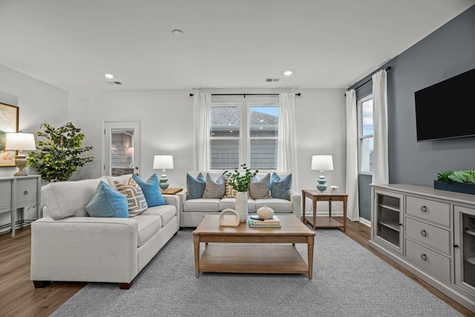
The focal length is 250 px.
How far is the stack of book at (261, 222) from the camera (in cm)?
246.9
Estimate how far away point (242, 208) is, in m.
2.680
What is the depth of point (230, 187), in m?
4.219
